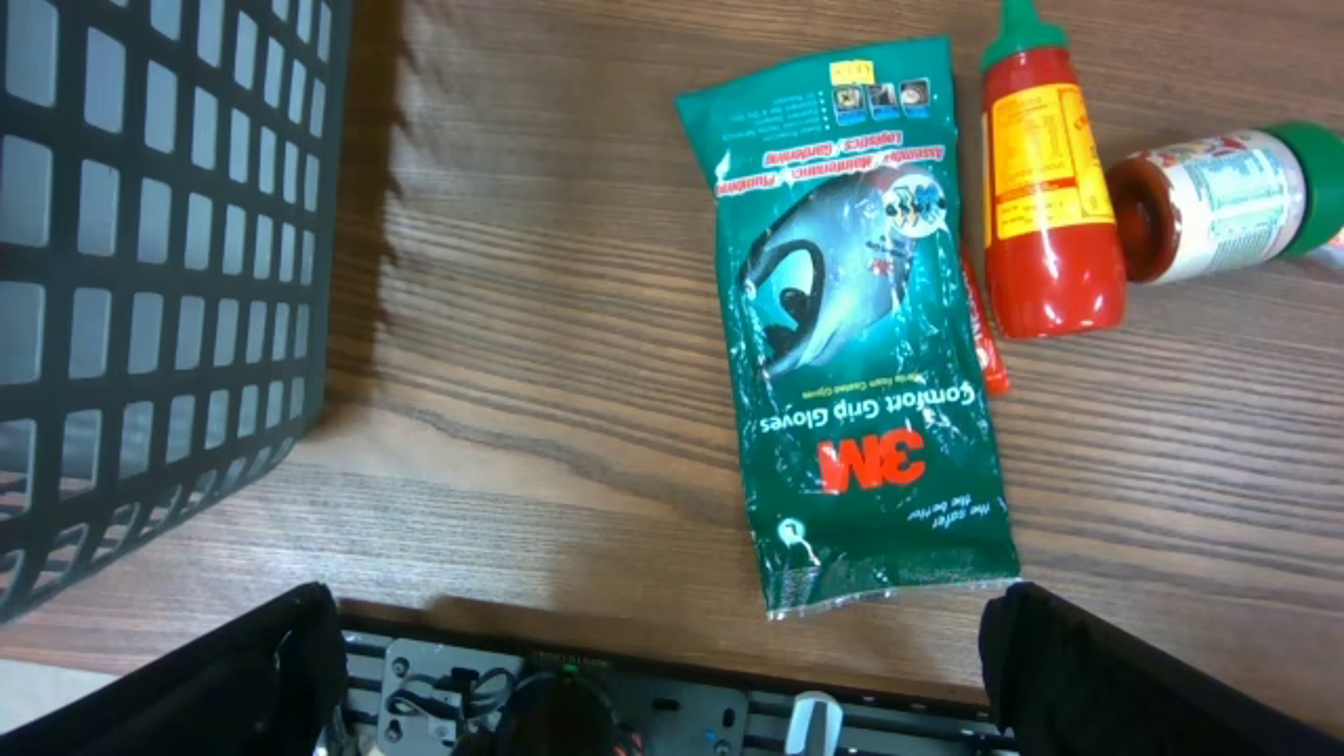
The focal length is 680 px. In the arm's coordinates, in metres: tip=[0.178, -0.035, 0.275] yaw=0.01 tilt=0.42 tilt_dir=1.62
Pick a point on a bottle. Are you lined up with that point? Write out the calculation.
Bottle: pixel (1053, 240)
Where the gripper would land: (682, 418)
Gap right in the image ≈ 0.176 m
Gap up in the image ≈ 0.092 m
Image right, in the arm's axes = (cos(yaw), sin(yaw)) = (cos(0.01), sin(0.01)) = (1.000, 0.010)
Image up, in the arm's axes = (-sin(yaw), cos(yaw)) = (-0.010, 1.000)
Move = gap right × image right + gap up × image up = 0.176 × (1.000, 0.010) + 0.092 × (-0.010, 1.000) = (0.175, 0.094) m
Target = tip + move = (0.178, -0.035) + (0.175, 0.094) = (0.353, 0.059) m
Distance to move = √(0.175² + 0.094²) = 0.199 m
Lined up (within 0.02 m)? 0.199 ≥ 0.02, so no
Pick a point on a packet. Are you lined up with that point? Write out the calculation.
Packet: pixel (824, 135)
Where the gripper would land: (682, 418)
Gap right in the image ≈ 0.070 m
Gap up in the image ≈ 0.146 m
Image right, in the arm's axes = (cos(yaw), sin(yaw)) = (cos(0.01), sin(0.01)) = (1.000, 0.010)
Image up, in the arm's axes = (-sin(yaw), cos(yaw)) = (-0.010, 1.000)
Move = gap right × image right + gap up × image up = 0.070 × (1.000, 0.010) + 0.146 × (-0.010, 1.000) = (0.069, 0.147) m
Target = tip + move = (0.178, -0.035) + (0.069, 0.147) = (0.247, 0.112) m
Distance to move = √(0.069² + 0.147²) = 0.162 m
Lined up (within 0.02 m)? 0.162 ≥ 0.02, so no
